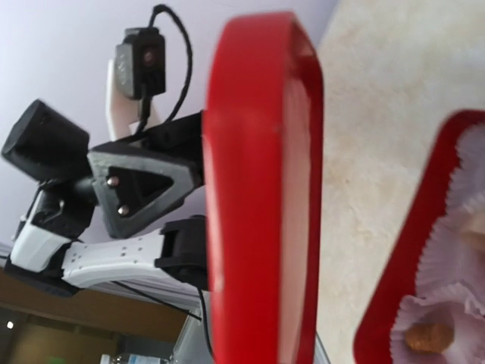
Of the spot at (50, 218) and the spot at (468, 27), the spot at (468, 27) is lower.
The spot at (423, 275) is 2.3 cm above the table.
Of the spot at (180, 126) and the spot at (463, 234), the spot at (463, 234) is lower.
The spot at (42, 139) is 30.8 cm above the table.
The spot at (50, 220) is 29.4 cm above the table.
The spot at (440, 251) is 1.9 cm above the table.
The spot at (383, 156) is 0.0 cm above the table.
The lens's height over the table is 23.5 cm.
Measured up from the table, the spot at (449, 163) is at 3.9 cm.
